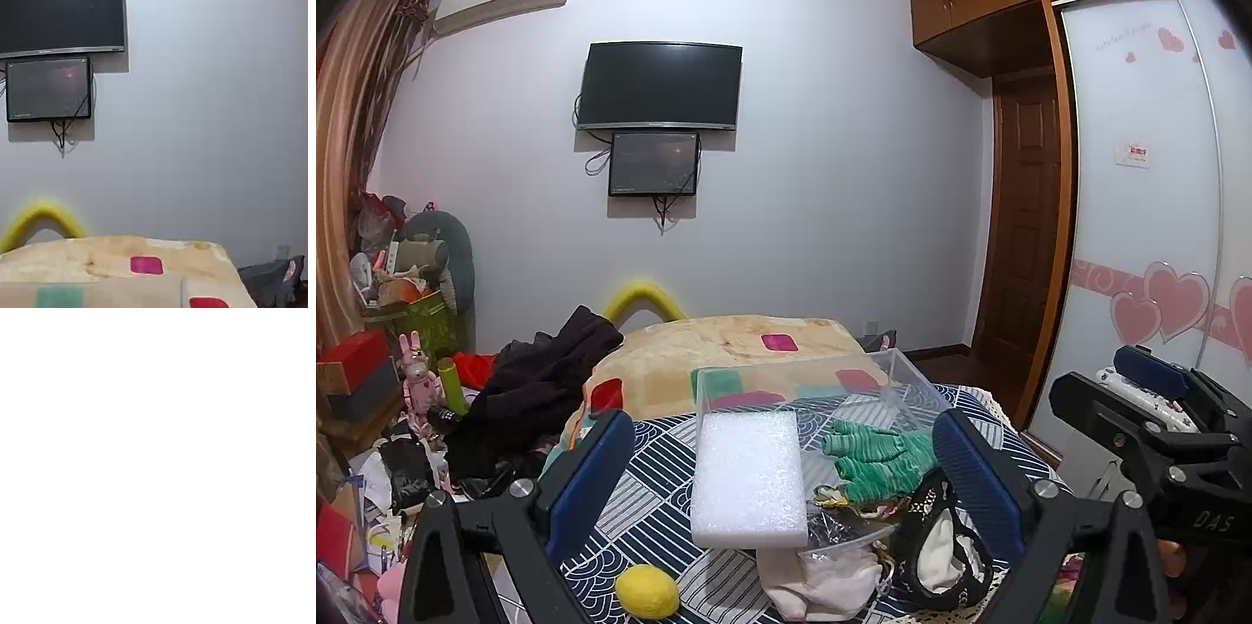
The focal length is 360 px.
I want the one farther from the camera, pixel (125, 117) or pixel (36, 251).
Pixel (125, 117) is the farther one.
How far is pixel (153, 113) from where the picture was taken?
Looks like 1.75 meters.
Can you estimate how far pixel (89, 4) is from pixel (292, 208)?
roughly 1.47 meters
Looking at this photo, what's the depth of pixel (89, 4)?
It's about 1.60 meters away.
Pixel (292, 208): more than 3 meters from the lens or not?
No
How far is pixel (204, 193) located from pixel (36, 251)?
Around 1.06 meters.
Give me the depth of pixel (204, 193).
Around 1.81 meters.
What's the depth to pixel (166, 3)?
Estimated at 1.72 meters.
